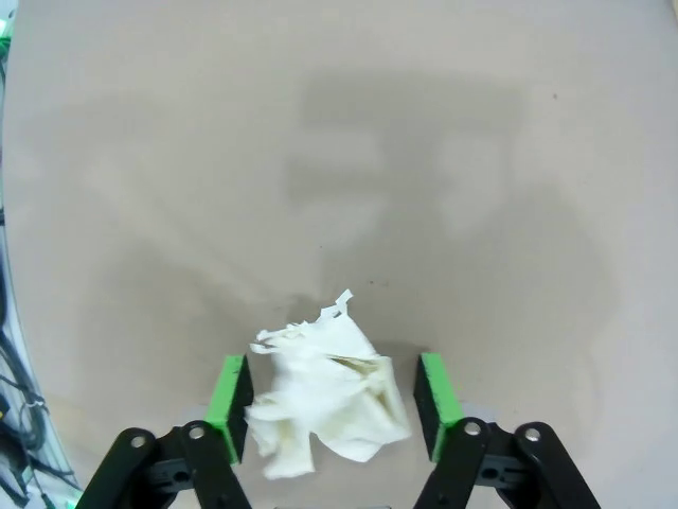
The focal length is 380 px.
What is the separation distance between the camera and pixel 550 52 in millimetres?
113

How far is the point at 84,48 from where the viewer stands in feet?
0.436

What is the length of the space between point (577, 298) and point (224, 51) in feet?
0.555

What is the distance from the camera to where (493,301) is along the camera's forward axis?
0.137m

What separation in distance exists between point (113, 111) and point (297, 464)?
16.4 cm

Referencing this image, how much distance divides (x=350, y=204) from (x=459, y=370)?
0.078 metres

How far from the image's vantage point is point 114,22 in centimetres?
12.9

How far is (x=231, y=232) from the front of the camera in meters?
0.144

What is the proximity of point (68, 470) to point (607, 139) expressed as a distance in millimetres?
683

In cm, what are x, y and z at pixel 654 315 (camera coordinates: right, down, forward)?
(14.0, 2.3, 12.9)

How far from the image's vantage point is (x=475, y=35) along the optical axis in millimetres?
116

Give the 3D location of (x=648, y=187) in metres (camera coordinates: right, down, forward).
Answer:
(0.126, -0.031, 0.118)

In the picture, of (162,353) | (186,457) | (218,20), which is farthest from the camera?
(162,353)

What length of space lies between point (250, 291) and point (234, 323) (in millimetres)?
17

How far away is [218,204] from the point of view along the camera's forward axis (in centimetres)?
14.2

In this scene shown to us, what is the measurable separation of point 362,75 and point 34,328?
0.220m

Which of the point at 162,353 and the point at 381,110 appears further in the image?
the point at 162,353

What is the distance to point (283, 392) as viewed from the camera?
0.425 ft

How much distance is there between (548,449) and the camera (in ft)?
0.266

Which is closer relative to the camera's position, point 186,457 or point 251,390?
point 186,457

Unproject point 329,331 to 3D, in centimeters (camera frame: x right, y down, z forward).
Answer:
(-0.3, 2.4, 13.5)

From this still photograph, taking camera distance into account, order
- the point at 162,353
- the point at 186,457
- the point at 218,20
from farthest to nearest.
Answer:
1. the point at 162,353
2. the point at 218,20
3. the point at 186,457

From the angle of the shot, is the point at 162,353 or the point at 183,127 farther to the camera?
the point at 162,353
